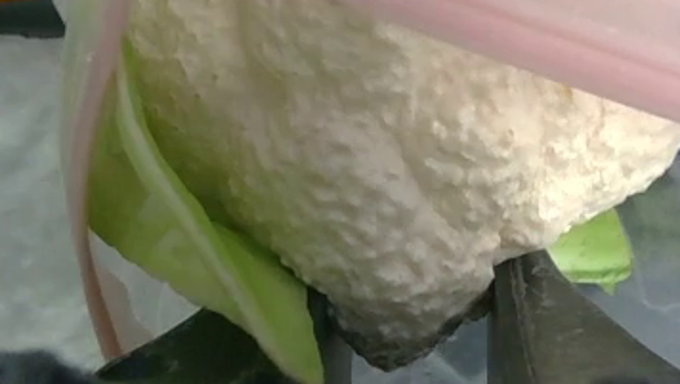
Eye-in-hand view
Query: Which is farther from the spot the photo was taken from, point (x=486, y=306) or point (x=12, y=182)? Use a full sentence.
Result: Between point (x=486, y=306) and point (x=12, y=182), the one lying at greater depth is point (x=12, y=182).
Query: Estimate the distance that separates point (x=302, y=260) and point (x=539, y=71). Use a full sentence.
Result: The estimated distance from point (x=539, y=71) to point (x=302, y=260) is 3.5 cm.
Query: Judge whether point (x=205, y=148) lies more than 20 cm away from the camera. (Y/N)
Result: N
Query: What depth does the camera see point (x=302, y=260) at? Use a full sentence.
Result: The estimated depth of point (x=302, y=260) from the camera is 9.8 cm.
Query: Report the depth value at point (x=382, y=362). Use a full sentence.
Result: Point (x=382, y=362) has a depth from the camera of 10.9 cm.
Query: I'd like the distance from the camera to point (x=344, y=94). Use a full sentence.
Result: Along the camera's viewing axis, point (x=344, y=94) is 9.1 cm out.
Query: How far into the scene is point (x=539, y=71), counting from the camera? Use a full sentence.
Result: Point (x=539, y=71) sits 9.0 cm from the camera.
